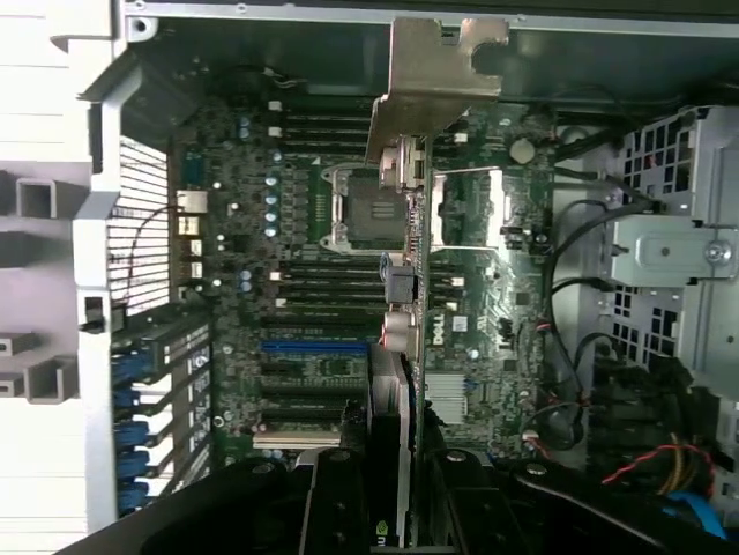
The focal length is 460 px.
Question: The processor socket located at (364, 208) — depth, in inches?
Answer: 14.8 inches

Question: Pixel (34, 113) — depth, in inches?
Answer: 15.2 inches

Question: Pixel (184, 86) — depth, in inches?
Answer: 11.6 inches

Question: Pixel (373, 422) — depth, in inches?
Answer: 4.9 inches

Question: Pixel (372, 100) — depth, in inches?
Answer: 14.5 inches

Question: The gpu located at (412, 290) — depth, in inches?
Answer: 5.3 inches

